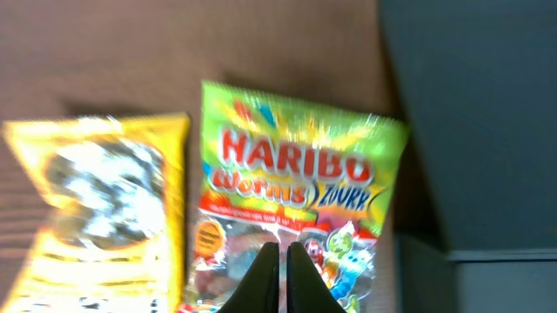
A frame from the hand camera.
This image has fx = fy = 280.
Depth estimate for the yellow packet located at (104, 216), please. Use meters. 0.181m
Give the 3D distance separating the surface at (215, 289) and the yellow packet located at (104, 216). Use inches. 3.4in
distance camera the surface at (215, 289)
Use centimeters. 18.8cm
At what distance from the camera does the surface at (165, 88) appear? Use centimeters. 20.6cm
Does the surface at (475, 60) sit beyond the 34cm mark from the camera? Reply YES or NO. NO
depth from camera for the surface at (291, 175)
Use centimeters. 18.4cm
